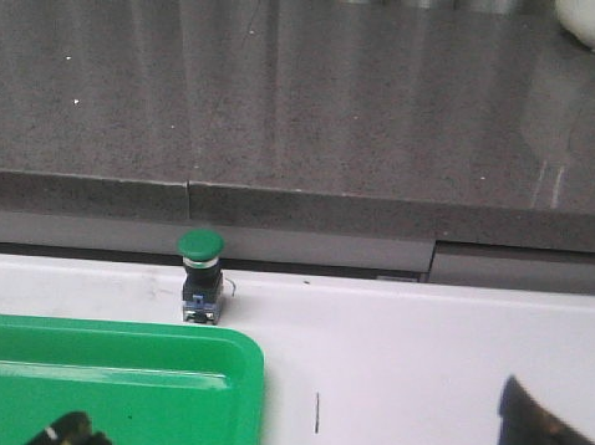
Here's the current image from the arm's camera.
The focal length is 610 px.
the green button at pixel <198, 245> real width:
3.6 centimeters.
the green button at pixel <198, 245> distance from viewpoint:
49.4 centimeters.
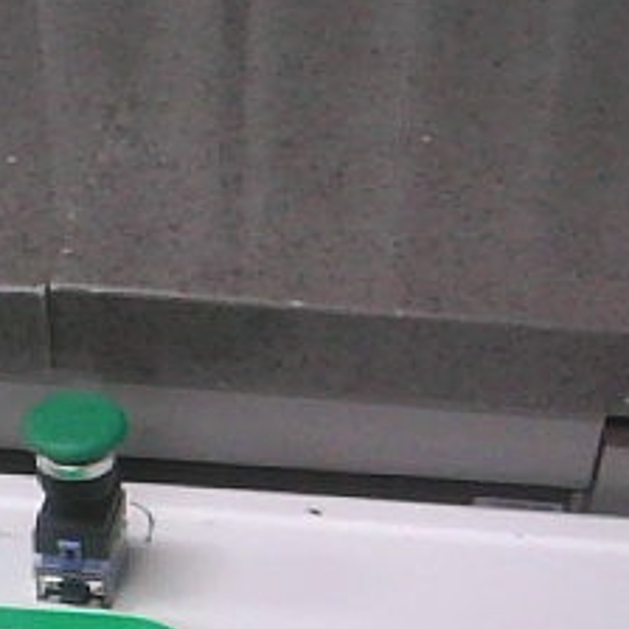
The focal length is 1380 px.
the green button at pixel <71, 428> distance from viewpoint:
49.3 centimeters.
